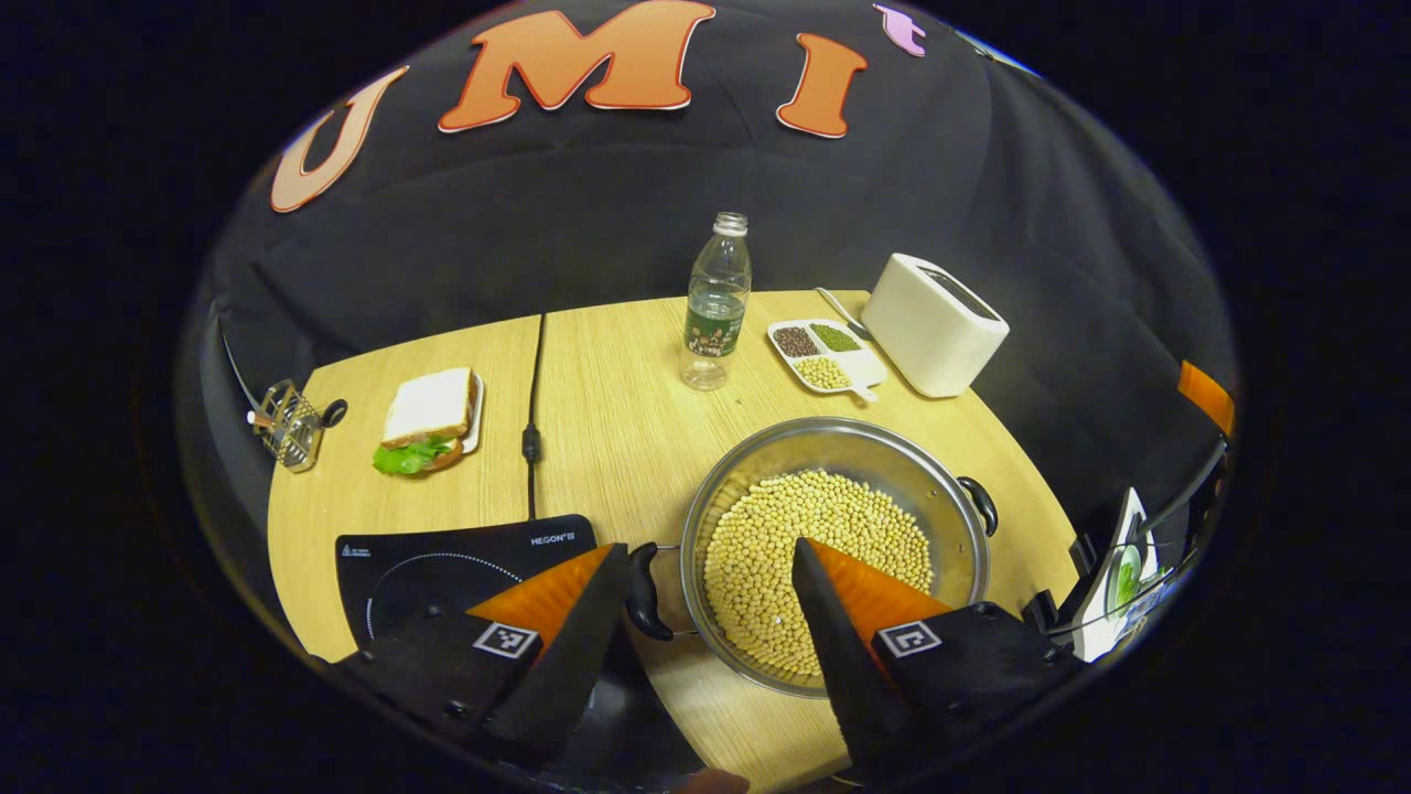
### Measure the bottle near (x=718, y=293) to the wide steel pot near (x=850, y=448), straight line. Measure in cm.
about 21 cm

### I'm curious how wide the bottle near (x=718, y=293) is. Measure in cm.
about 6 cm

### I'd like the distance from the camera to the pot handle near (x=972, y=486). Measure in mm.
about 284 mm

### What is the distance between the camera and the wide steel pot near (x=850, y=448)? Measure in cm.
about 31 cm

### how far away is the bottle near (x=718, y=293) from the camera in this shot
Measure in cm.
about 31 cm

